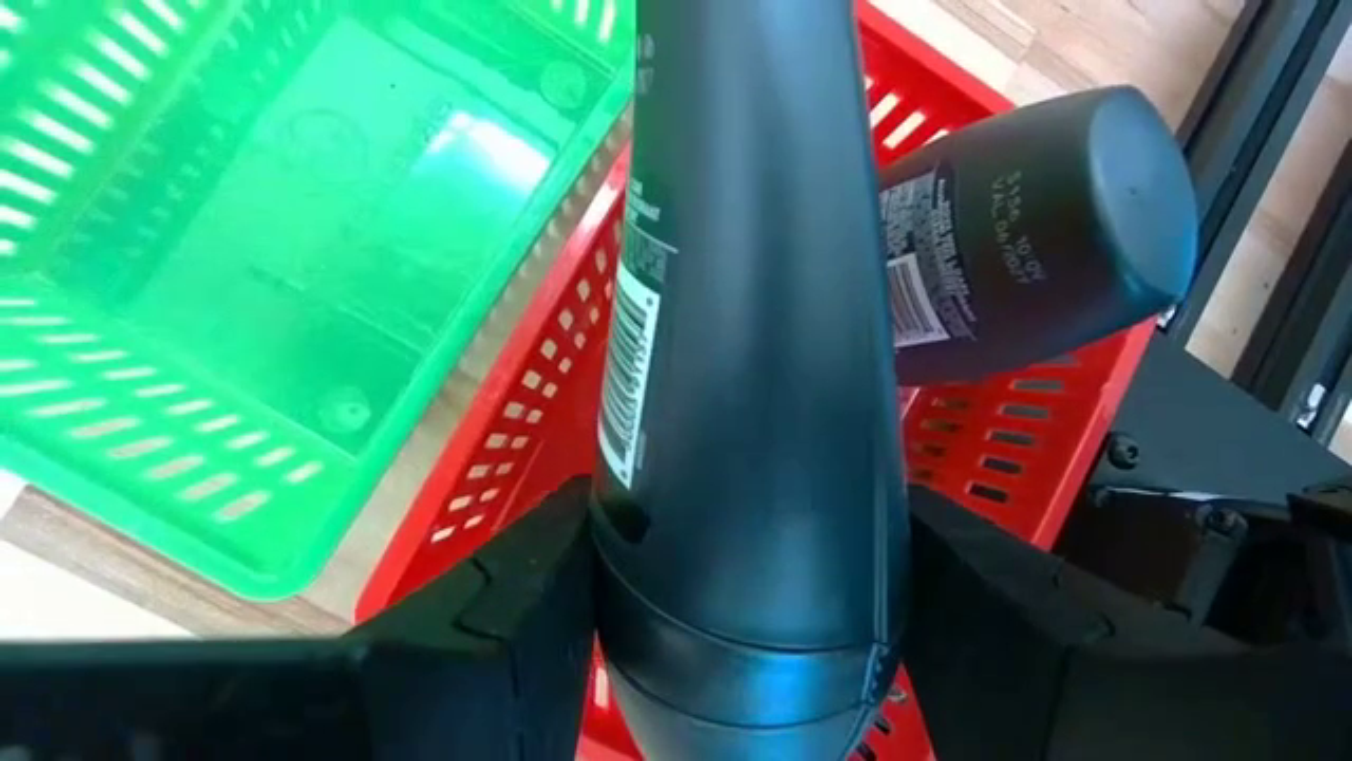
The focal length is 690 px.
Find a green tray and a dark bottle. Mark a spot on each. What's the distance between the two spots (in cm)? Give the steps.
Green tray: at (292, 165), depth ≈ 17.0 cm
Dark bottle: at (748, 508), depth ≈ 6.6 cm
Offset in the image plane ≈ 12.2 cm
Depth offset = 17.0 − 6.6 = 10.4 cm
Distance = √(offset in the image plane² + depth offset²) = √(12.2² + 10.4²) = 16.0 cm
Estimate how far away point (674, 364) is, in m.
0.065
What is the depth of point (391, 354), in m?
0.171
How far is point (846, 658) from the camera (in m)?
0.074
